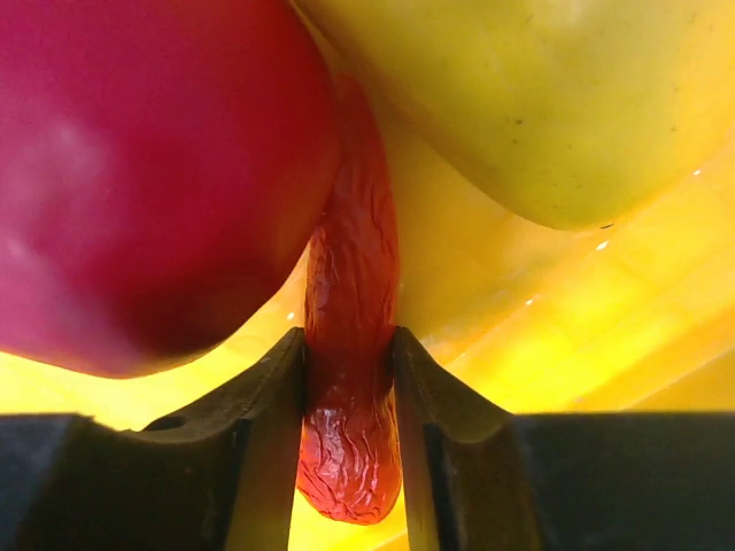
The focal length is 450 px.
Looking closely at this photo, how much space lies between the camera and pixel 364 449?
0.14 m

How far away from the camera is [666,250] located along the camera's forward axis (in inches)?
4.90

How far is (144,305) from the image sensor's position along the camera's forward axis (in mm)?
74

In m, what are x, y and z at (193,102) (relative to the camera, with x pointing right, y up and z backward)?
(-0.026, 0.026, -0.066)

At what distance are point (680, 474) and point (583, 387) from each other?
0.444ft

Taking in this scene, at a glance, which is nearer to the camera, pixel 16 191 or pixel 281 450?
pixel 16 191

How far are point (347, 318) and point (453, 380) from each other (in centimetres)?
4.0

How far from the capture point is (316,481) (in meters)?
0.14

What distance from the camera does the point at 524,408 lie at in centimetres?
16.3

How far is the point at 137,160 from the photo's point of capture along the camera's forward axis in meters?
0.07

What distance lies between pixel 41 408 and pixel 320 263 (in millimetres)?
166

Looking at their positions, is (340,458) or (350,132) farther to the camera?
(340,458)

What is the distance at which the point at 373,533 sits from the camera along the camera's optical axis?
0.689 feet

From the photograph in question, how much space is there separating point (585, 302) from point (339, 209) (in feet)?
0.26

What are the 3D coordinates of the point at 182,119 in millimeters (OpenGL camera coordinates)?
(-28, 23, -66)

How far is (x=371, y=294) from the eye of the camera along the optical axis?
0.13 metres

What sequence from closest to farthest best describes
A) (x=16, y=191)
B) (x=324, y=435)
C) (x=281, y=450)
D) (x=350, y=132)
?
(x=16, y=191) < (x=281, y=450) < (x=350, y=132) < (x=324, y=435)

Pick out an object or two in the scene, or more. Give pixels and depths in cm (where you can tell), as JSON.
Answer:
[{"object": "yellow fruit", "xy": [540, 92]}, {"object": "yellow tray", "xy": [609, 333], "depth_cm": 14.1}, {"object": "red tomato", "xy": [138, 172], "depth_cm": 6.6}]
